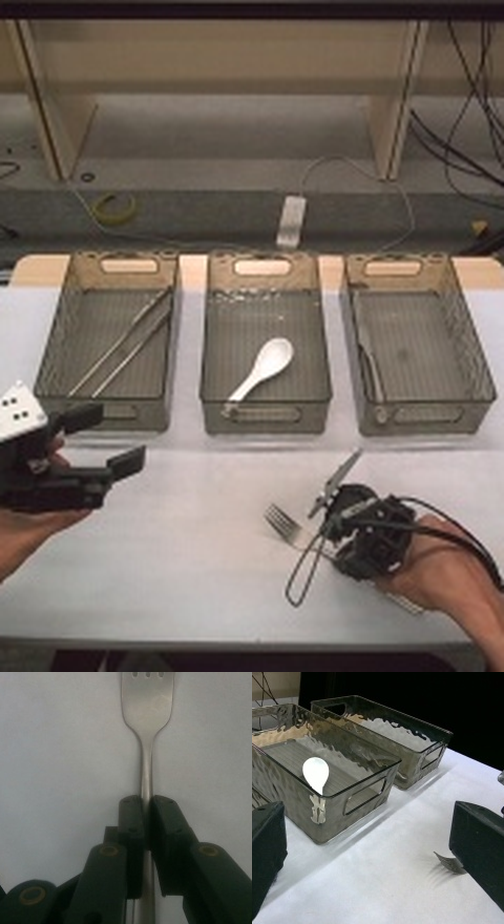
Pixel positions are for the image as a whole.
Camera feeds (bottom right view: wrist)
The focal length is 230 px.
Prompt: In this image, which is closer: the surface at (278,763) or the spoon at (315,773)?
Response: The surface at (278,763).

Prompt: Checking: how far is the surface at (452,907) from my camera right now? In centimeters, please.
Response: 25.2 cm.

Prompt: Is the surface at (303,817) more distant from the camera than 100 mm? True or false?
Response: True.

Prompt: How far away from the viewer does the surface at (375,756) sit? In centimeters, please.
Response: 35.7 cm.

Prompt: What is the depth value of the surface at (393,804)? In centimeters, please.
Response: 37.1 cm.

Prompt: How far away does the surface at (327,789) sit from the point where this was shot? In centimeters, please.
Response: 35.9 cm.

